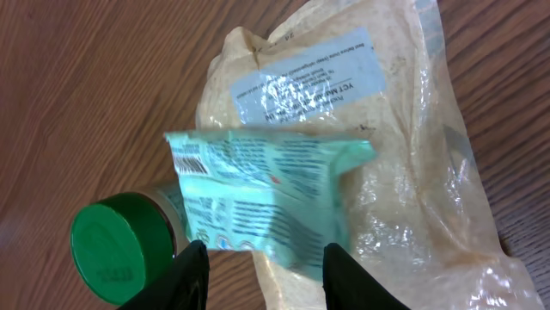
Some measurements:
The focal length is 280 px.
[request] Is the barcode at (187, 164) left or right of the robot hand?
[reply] It's left for the barcode at (187, 164).
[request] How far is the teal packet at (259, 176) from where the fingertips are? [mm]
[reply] Estimated at 52 mm.
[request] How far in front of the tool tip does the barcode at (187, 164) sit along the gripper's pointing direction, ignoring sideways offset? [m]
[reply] 0.070 m or so.
